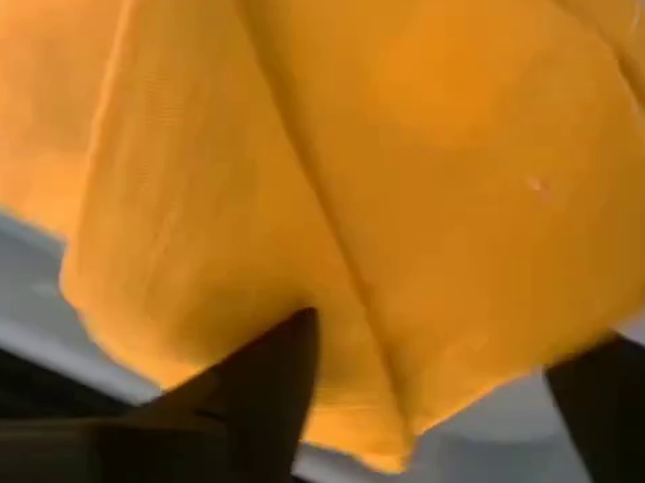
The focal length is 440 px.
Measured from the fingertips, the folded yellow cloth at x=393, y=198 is 0.03 m away.
